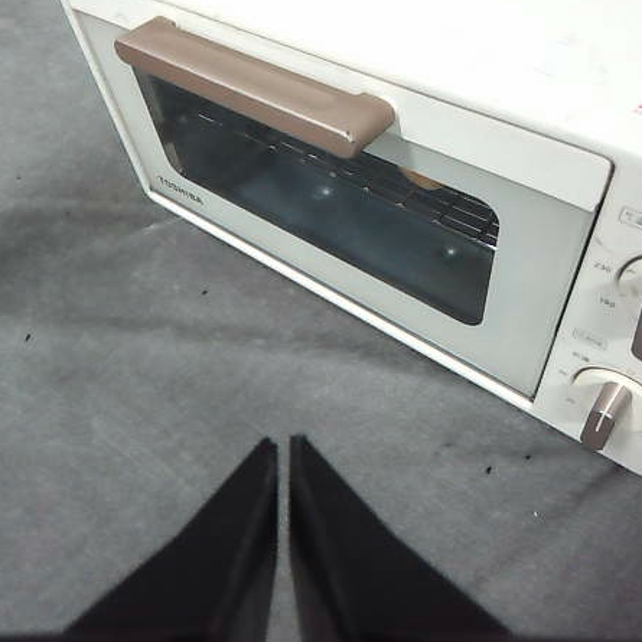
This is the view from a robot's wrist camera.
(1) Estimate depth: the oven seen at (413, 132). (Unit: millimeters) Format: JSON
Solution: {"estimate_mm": 253}
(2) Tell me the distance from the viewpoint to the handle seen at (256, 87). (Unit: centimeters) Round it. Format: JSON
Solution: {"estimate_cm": 27}
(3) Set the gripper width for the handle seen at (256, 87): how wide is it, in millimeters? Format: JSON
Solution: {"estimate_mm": 26}
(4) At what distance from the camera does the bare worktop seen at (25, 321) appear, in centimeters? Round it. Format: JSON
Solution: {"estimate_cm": 46}
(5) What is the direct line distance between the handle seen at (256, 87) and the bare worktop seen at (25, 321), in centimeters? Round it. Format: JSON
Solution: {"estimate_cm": 28}
